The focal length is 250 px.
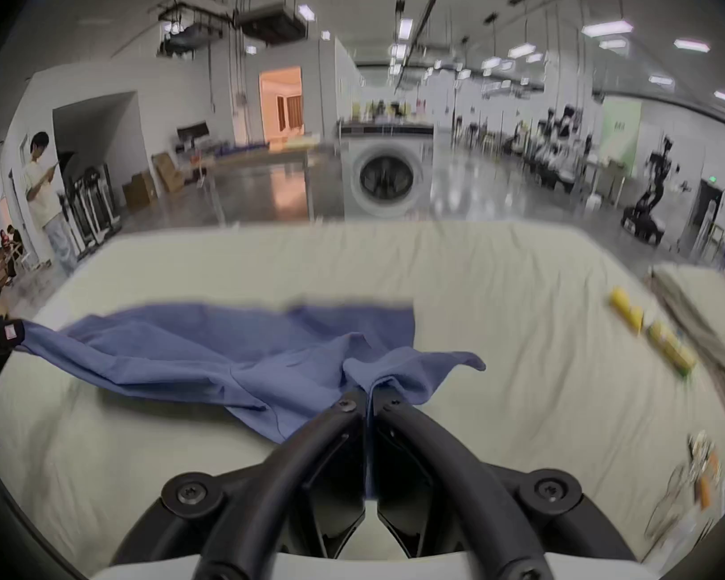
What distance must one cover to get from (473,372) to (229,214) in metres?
2.945

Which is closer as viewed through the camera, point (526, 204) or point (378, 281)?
point (378, 281)

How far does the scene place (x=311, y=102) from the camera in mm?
4961

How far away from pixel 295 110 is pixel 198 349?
678.7 centimetres

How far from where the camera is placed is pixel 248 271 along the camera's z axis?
538 mm

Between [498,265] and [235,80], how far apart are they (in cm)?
698.6

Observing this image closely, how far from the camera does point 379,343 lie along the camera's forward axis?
0.349m

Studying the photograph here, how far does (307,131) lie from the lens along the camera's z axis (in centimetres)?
542.1

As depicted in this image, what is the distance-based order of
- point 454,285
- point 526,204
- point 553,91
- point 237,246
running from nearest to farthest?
1. point 454,285
2. point 237,246
3. point 526,204
4. point 553,91

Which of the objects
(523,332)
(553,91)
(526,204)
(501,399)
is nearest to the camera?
(501,399)

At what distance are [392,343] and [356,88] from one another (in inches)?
297.48

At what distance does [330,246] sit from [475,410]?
47.7 cm

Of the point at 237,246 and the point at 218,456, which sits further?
the point at 237,246

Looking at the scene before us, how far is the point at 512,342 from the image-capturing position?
0.345 metres

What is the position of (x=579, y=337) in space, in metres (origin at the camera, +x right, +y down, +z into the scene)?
(0.378, 0.090, 0.330)

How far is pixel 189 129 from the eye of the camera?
12.517 feet

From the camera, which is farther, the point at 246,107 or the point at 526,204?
the point at 246,107

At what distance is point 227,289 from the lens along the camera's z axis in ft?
1.590

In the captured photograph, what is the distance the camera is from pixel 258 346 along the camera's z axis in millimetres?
331

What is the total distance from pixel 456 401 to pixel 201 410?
1.101 feet

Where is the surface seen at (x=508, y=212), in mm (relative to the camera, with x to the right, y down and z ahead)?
(1603, -841, 2397)

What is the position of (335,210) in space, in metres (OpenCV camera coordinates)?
(-0.270, -0.781, 2.408)

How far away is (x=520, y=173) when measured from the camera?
421.0cm
